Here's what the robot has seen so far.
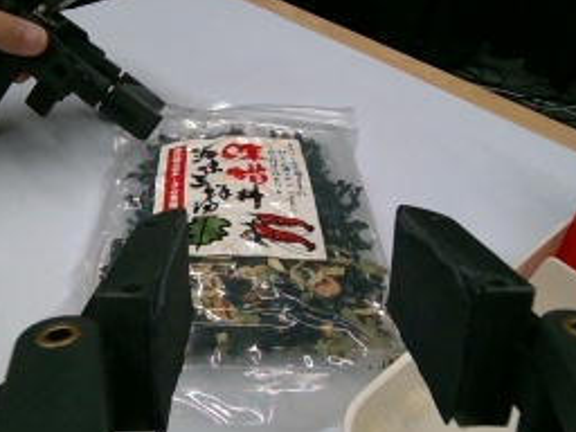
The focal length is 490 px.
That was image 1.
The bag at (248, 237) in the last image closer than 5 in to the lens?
no
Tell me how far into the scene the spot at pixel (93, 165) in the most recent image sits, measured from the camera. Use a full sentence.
The estimated depth of the spot at pixel (93, 165) in the most recent image from the camera is 13.8 in.
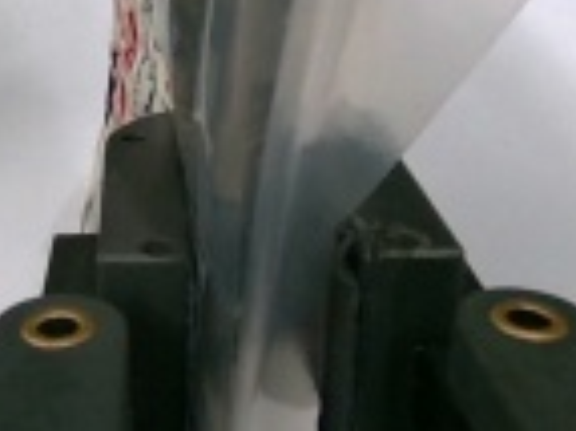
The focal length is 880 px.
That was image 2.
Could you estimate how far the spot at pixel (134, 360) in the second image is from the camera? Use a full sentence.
The z-distance from the camera to the spot at pixel (134, 360) in the second image is 3.2 in.
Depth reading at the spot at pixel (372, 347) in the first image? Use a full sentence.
The spot at pixel (372, 347) in the first image sits 9.6 in from the camera.
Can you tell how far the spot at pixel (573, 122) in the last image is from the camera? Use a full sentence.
Along the camera's viewing axis, the spot at pixel (573, 122) in the last image is 11.8 in out.
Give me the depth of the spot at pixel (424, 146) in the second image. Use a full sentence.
The spot at pixel (424, 146) in the second image sits 11.8 in from the camera.
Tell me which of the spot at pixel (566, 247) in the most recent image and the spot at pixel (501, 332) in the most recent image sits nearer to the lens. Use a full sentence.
Comparing how far the spot at pixel (566, 247) in the most recent image and the spot at pixel (501, 332) in the most recent image are from the camera, the nearer is the spot at pixel (501, 332) in the most recent image.
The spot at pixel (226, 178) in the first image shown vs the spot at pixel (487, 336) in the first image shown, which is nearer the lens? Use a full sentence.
The spot at pixel (226, 178) in the first image shown and the spot at pixel (487, 336) in the first image shown differ in depth, and the closer of them is the spot at pixel (487, 336) in the first image shown.
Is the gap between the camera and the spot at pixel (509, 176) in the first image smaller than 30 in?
yes
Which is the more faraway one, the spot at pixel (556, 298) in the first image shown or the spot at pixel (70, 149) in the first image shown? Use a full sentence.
Comparing how far the spot at pixel (556, 298) in the first image shown and the spot at pixel (70, 149) in the first image shown are from the camera, the farther is the spot at pixel (70, 149) in the first image shown.
